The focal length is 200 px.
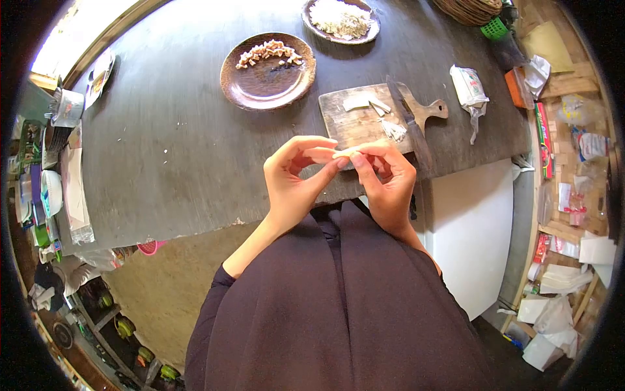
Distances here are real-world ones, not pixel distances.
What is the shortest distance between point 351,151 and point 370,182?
41 millimetres

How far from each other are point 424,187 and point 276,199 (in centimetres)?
51.0

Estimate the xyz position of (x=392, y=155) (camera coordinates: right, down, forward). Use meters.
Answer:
(0.085, -0.042, 0.210)

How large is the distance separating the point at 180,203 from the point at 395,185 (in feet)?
1.39

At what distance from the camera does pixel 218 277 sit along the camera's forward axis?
31.8 centimetres

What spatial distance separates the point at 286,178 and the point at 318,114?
8.53 inches

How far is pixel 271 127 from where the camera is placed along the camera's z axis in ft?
1.24

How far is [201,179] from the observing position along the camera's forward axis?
1.230ft

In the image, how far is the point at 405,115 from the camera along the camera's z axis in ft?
1.24

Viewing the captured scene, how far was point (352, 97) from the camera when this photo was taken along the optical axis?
0.37 m

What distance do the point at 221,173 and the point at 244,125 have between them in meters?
0.11

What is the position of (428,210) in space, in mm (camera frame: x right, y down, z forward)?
(356, 54, 567)

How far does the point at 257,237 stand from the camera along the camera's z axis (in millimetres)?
280

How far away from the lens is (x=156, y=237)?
38.3cm

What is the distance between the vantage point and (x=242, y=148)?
377mm

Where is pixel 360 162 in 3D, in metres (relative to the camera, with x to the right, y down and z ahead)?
(0.050, -0.034, 0.219)

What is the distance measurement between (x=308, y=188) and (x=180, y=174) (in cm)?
32.4

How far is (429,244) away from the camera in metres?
0.58
